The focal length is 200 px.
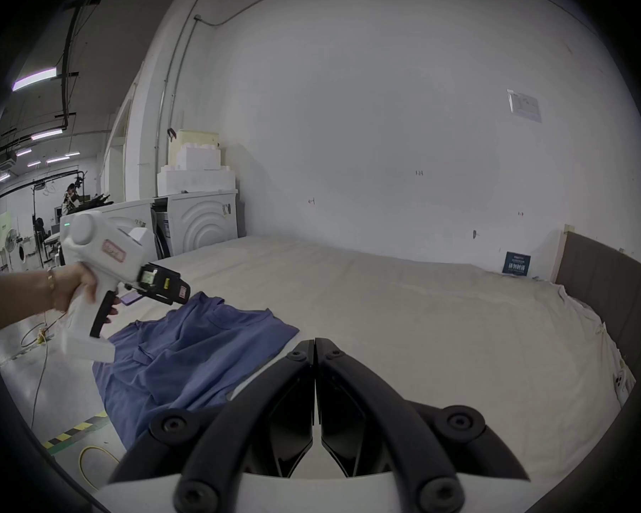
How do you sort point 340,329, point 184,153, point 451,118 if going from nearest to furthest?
point 340,329, point 451,118, point 184,153

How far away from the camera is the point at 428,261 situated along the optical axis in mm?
1008

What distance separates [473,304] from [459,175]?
67.3cm

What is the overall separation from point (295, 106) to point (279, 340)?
138.1 centimetres

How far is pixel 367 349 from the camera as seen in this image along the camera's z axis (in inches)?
15.43

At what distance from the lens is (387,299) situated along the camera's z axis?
0.59m

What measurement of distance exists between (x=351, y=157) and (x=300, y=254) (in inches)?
24.63

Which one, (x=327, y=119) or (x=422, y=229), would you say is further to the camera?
(x=327, y=119)

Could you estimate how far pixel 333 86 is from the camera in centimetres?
96.1

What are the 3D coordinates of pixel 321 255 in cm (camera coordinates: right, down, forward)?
(0.3, -0.4, 99.4)

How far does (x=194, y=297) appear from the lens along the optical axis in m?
0.50

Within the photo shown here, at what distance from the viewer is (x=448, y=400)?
9.74 inches

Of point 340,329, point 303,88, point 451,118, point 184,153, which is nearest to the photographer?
point 340,329

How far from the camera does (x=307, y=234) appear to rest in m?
1.32

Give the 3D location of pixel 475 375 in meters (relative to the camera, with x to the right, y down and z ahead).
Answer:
(0.312, 0.240, 0.281)

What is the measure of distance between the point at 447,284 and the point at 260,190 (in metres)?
1.34

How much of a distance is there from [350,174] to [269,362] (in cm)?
103.6

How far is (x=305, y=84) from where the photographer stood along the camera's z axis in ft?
3.37

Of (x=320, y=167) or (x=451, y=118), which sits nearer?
(x=451, y=118)

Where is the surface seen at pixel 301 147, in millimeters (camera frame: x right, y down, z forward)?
(-119, -704, 1177)

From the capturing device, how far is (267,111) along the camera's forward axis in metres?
1.21

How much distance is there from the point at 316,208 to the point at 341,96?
0.73 meters

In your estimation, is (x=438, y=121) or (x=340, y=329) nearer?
(x=340, y=329)
